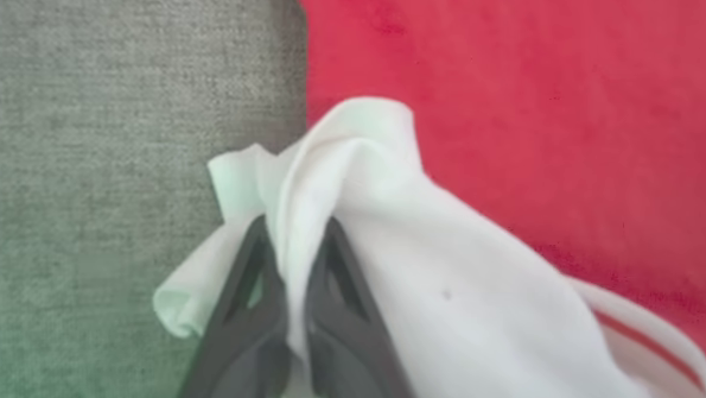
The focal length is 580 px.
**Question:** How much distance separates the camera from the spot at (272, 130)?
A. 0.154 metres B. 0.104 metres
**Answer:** B

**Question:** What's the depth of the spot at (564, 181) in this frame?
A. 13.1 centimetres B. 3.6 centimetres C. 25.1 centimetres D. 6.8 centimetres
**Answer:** A

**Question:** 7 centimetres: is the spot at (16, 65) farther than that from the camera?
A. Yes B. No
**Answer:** A

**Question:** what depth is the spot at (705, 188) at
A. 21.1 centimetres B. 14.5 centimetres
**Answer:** B

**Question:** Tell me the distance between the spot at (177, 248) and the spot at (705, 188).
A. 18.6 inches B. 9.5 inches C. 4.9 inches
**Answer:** C

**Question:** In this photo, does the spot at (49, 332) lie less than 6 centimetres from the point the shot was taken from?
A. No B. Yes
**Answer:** A

